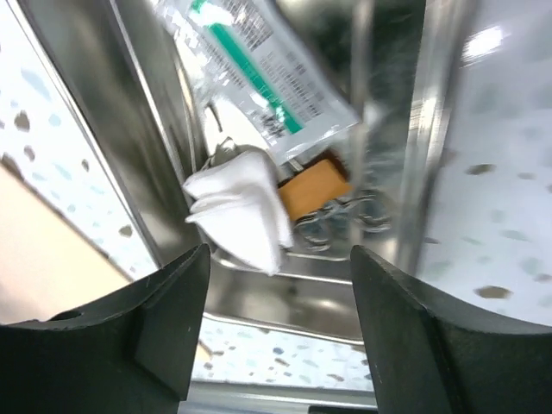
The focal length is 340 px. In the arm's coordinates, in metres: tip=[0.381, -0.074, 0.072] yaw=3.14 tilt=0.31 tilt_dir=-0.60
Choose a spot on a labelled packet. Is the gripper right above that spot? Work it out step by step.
Labelled packet: pixel (250, 53)
Spot straight below the gripper: (304, 185)
Offset right in the picture: about -0.026 m
Offset up in the picture: about 0.067 m
Picture right, in the arm's axes = (cos(yaw), sin(yaw)) = (cos(3.14), sin(3.14)) = (-1.000, 0.002)
Picture up, in the arm's axes = (-sin(yaw), cos(yaw)) = (-0.002, -1.000)
Move = offset right * picture right + offset up * picture up = -0.026 * (-1.000, 0.002) + 0.067 * (-0.002, -1.000) = (0.026, -0.067) m
Goal = tip + move = (0.381, -0.074) + (0.026, -0.067) = (0.407, -0.141) m
Length of the move = sqrt(0.026^2 + (-0.067)^2) = 0.072 m
Lined up (within 0.02 m)? 0.072 >= 0.02, so no
